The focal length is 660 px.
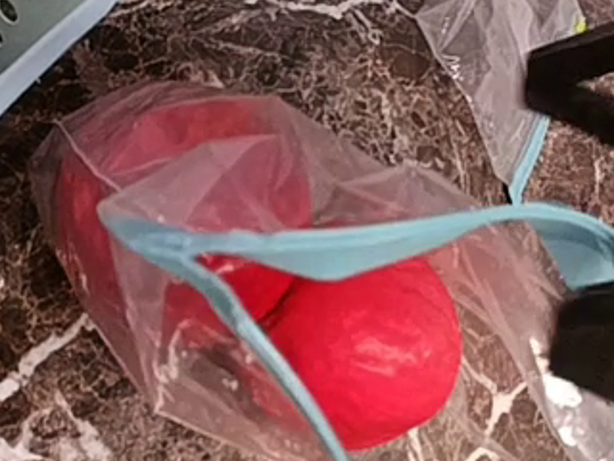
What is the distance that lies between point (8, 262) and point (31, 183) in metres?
0.027

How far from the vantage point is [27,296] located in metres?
0.196

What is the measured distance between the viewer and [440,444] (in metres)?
0.295

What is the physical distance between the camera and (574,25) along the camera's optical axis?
17.39 inches

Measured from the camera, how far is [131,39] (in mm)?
233

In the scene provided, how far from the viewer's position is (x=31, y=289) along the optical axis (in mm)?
197

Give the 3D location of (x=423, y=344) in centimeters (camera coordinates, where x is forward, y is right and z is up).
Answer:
(19.0, 3.4, -3.4)

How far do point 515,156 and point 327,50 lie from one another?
137mm

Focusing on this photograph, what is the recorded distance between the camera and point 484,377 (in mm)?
323

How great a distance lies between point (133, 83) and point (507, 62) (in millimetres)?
218

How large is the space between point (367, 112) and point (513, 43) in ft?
0.411

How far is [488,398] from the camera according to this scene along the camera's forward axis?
32.2 centimetres

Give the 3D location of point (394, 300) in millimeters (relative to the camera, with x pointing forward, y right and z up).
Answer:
(190, 25, -20)

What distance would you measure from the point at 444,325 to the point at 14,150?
14.8cm

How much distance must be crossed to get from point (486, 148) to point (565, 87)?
8.51 inches

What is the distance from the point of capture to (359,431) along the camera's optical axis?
194mm

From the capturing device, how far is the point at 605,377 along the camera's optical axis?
0.093 meters

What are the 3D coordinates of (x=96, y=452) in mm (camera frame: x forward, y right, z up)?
(200, -69, -73)
